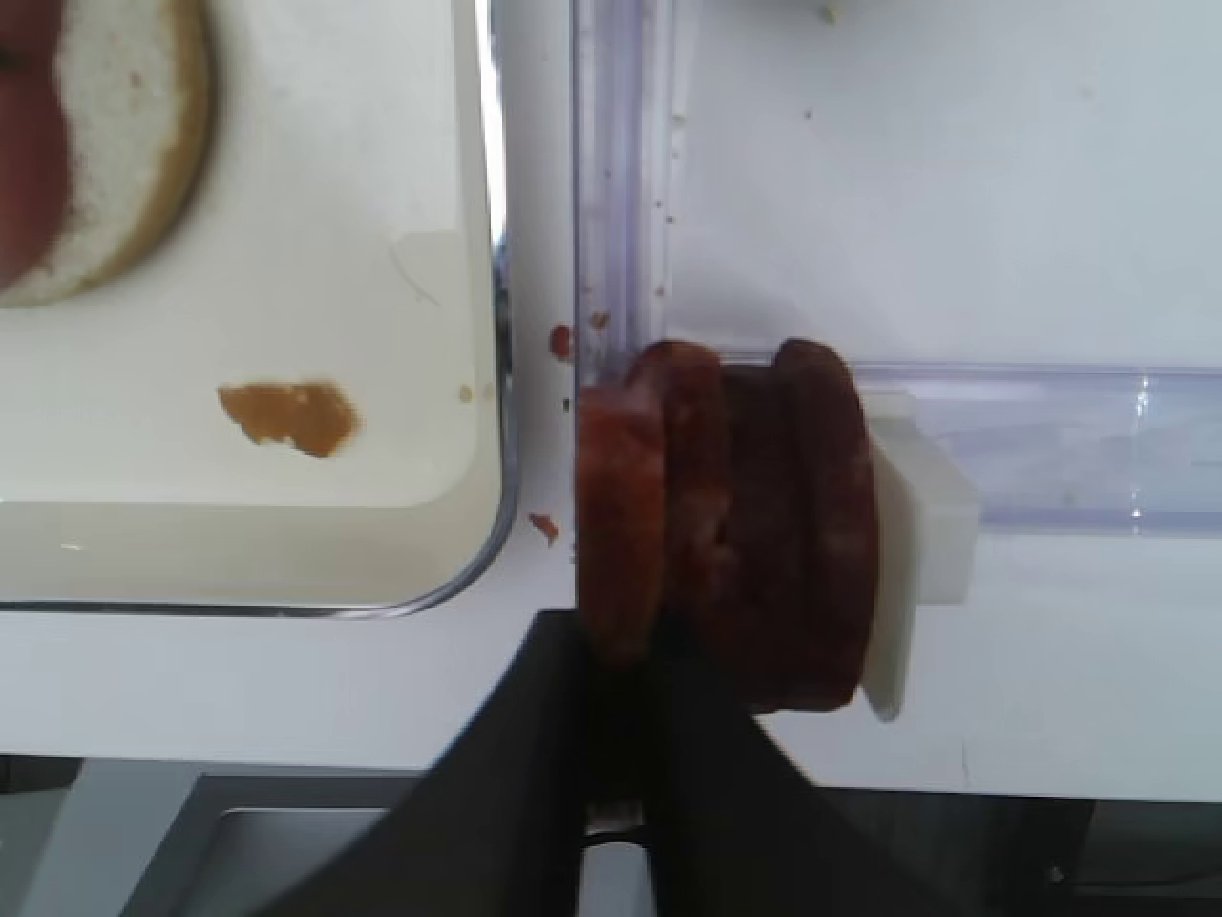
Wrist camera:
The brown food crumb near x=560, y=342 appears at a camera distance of 7.0 inches.
